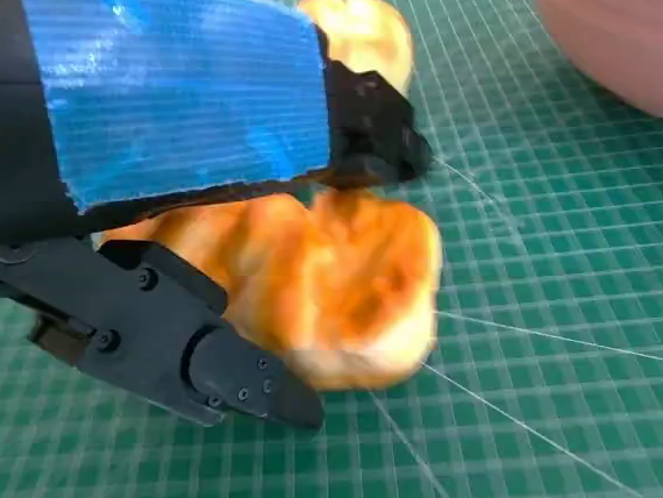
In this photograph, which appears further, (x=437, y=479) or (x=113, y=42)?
(x=437, y=479)

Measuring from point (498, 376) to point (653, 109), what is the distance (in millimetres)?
127

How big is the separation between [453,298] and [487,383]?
0.03 m

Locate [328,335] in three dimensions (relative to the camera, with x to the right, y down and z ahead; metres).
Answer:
(-0.001, 0.022, 0.119)

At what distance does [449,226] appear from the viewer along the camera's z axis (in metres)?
0.18

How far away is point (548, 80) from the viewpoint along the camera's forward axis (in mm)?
228

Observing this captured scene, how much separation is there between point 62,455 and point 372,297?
112mm

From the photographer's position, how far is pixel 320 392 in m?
0.15

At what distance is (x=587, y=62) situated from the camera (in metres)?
0.18

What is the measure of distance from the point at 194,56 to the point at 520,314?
0.13 metres

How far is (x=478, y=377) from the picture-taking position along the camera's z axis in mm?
143

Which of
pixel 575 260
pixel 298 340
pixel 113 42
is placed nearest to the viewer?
pixel 113 42

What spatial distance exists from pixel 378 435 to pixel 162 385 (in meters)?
0.07

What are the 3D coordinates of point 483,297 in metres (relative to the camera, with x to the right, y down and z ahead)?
(0.053, 0.017, 0.160)

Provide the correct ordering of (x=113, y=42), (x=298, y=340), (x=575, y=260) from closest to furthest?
(x=113, y=42) → (x=298, y=340) → (x=575, y=260)

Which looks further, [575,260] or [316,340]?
[575,260]

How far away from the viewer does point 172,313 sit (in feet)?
0.28

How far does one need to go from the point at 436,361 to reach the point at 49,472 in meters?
0.13

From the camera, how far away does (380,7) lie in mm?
198

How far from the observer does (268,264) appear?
4.96 inches

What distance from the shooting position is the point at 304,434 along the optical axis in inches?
5.47

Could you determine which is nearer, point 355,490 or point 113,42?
point 113,42

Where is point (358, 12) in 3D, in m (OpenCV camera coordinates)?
(0.012, -0.102, 0.194)
